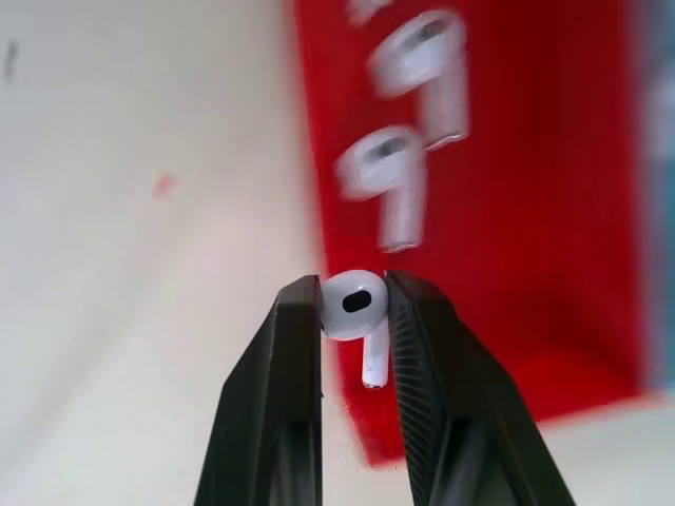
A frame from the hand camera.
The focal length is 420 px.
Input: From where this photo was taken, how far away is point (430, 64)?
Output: ~5.0 in
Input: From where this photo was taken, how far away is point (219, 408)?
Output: ~2.6 in
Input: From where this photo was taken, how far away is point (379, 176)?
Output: ~5.1 in
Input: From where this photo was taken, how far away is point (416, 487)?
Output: ~2.9 in
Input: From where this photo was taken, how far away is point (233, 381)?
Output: ~2.7 in
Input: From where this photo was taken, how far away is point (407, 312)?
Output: ~3.2 in
